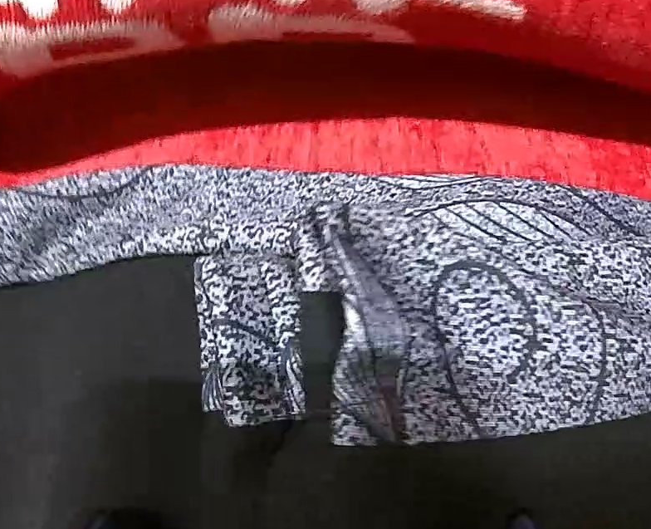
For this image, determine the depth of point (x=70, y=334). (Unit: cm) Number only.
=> 15.1
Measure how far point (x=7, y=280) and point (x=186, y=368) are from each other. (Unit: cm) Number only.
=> 7.9
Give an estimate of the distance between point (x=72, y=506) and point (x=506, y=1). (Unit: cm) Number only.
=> 19.4
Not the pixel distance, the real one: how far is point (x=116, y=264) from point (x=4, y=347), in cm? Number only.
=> 4.9
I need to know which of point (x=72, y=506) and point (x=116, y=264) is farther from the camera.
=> point (x=116, y=264)
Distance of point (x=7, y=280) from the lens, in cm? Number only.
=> 15.9
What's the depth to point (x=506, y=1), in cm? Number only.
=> 12.8
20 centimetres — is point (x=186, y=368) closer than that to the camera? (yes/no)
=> Yes.
